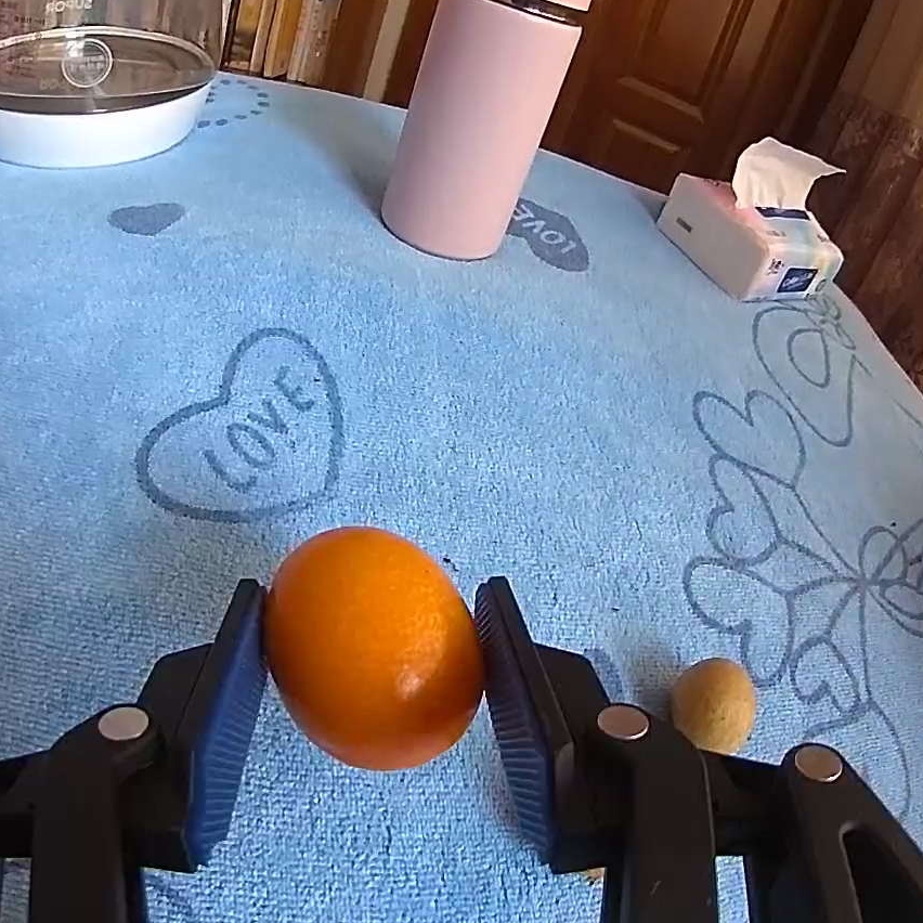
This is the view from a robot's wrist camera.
I'm about to grab the orange at <369, 632>. How wide is it (centimeters)? 3.4
Give me the range from the camera to the tissue pack at <772, 250>. [centimeters] 35.1
